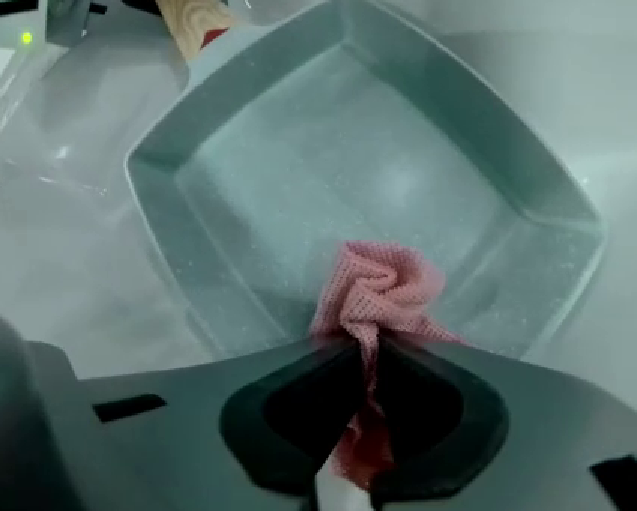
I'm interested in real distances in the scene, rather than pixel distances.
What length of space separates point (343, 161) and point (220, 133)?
0.080 meters

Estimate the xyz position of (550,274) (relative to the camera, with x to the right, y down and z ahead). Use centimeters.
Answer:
(10.7, 1.4, 7.3)

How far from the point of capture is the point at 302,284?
0.401 ft

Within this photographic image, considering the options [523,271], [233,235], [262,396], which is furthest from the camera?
[233,235]

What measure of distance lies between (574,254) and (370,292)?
103 mm

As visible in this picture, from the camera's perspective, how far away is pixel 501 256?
0.098 metres

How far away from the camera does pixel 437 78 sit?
0.282 ft

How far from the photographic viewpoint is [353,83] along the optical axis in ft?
0.368

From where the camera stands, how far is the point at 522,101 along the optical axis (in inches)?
2.85

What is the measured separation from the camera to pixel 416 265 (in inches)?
4.07

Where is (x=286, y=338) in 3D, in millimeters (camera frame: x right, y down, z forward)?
(-18, 46, 126)

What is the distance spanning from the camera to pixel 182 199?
129 millimetres

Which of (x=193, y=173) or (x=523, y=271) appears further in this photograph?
(x=193, y=173)

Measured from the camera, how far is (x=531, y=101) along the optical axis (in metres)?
0.069

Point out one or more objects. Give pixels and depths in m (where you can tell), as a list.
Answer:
- pink mesh scrubber (376, 290)
- pan (362, 140): 0.113 m

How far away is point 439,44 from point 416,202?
8.6 centimetres

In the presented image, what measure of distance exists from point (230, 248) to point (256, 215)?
0.024 metres
